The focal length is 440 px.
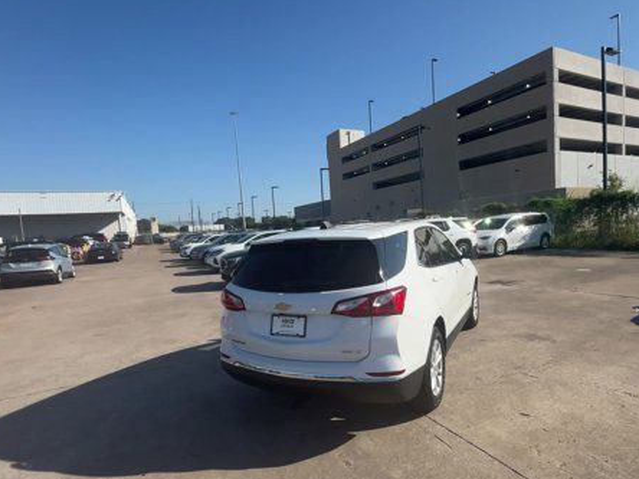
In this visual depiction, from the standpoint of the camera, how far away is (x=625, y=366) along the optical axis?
461 cm

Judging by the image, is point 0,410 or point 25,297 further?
point 25,297

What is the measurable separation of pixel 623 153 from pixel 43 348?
56.1m

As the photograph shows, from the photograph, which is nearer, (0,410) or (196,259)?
(0,410)

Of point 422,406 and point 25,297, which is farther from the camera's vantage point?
point 25,297

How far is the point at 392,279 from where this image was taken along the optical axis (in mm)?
3490

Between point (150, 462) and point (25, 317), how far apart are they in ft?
28.6

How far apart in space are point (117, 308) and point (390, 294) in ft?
29.8

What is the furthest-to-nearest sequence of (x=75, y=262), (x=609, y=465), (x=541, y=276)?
(x=75, y=262) → (x=541, y=276) → (x=609, y=465)

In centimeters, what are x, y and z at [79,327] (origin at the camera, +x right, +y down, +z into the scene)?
(-453, 169, 878)

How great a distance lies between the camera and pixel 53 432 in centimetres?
412

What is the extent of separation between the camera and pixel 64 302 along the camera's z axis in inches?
487

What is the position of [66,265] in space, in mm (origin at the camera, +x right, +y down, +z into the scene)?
(-10456, 1126, 19416)

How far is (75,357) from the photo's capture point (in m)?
6.61

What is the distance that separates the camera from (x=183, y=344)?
269 inches

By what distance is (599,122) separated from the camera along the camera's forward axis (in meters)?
45.6

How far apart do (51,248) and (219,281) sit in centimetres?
809

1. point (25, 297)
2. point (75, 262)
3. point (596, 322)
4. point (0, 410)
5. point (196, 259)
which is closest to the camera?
point (0, 410)

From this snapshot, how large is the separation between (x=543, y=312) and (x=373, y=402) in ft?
17.2

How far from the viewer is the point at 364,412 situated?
13.1 ft

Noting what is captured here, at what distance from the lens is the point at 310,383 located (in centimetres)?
343

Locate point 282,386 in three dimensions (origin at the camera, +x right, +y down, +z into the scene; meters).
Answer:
(-0.29, 1.20, 3.59)

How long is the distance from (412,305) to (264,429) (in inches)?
66.0
